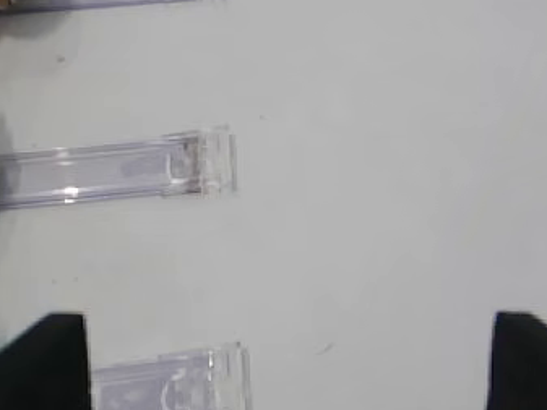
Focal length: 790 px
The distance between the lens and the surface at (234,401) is 0.332 metres.
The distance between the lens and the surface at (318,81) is 0.440 metres.
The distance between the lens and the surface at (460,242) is 0.373 metres.
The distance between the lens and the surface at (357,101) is 0.430 metres.
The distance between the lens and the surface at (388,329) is 0.348 metres.
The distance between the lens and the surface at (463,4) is 0.473 metres.
